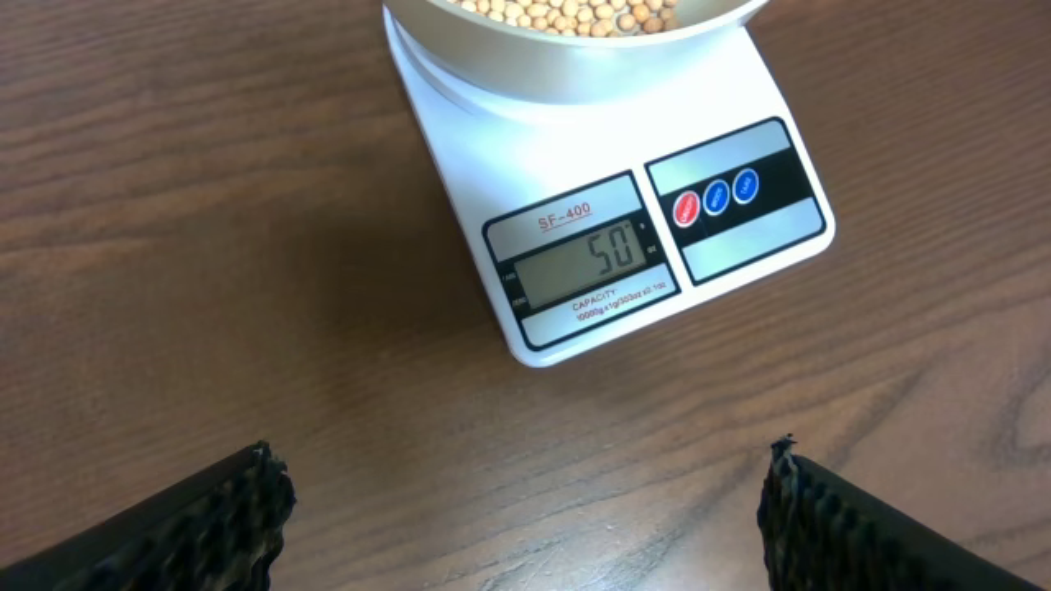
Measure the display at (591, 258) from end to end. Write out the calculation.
Actual size ~ 5.1 cm
Opposite edges: (523, 286), (638, 240)
Apparent size = sqrt((638 - 523)**2 + (286 - 240)**2) = 124 px
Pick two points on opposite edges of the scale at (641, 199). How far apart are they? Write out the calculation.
Actual size ~ 15.1 cm
Opposite edges: (449, 194), (766, 67)
Apparent size = sqrt((766 - 449)**2 + (194 - 67)**2) = 341 px
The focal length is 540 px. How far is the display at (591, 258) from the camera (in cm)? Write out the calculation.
Distance = focal length * actual size / apparent size = 540 * 5.1 / 124 = 22.2 cm
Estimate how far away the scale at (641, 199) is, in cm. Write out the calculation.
Distance = focal length * actual size / apparent size = 540 * 15.1 / 341 = 23.9 cm
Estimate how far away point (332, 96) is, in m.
0.242
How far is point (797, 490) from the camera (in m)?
0.093
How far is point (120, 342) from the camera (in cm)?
21.4
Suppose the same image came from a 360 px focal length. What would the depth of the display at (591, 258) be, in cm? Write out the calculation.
Distance = focal length * actual size / apparent size = 360 * 5.1 / 124 = 14.8 cm
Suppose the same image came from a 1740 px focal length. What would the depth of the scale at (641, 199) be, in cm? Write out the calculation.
Distance = focal length * actual size / apparent size = 1740 * 15.1 / 341 = 77.0 cm
